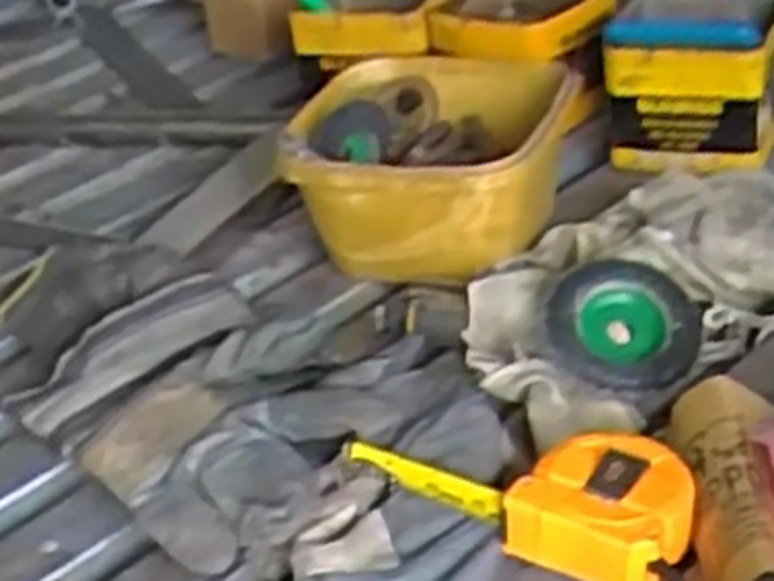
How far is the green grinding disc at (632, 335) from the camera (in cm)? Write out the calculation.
Opposite edges: (542, 326), (702, 326)
Real size: about 9.1 cm
Apparent size = 702 - 542 = 160 px
Focal length: about 1290 px
Depth = focal length * real size / apparent size = 1290 * 9.1 / 160 = 73.4 cm
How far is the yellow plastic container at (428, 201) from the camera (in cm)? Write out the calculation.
Opposite edges: (278, 169), (558, 169)
Real size: about 18.6 cm
Apparent size = 558 - 278 = 280 px
Depth = focal length * real size / apparent size = 1290 * 18.6 / 280 = 85.7 cm
